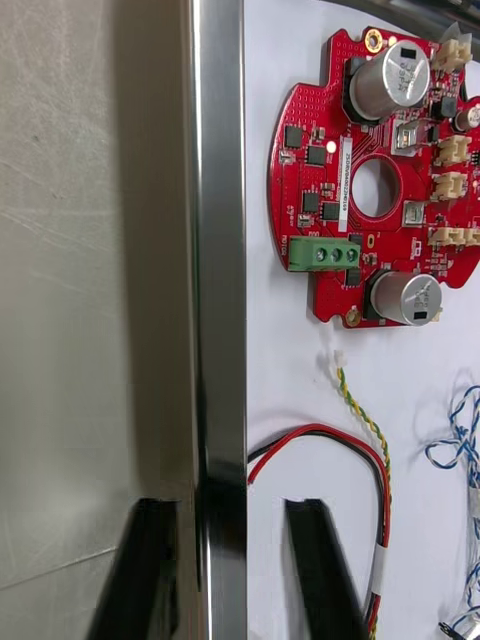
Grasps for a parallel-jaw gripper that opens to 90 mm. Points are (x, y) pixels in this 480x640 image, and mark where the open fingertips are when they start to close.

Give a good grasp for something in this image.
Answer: [[319, 306], [327, 201]]

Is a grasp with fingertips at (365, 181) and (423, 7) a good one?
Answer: Yes

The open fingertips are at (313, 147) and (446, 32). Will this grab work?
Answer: Yes

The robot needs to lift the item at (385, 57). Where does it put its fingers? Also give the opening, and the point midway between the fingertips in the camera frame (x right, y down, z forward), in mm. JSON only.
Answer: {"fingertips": [[356, 15], [399, 155]], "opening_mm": 40, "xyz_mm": [43, -67, 114]}

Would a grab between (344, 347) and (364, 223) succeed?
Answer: No

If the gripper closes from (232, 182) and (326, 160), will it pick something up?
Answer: No

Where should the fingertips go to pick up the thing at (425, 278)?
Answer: [[383, 353], [412, 236]]

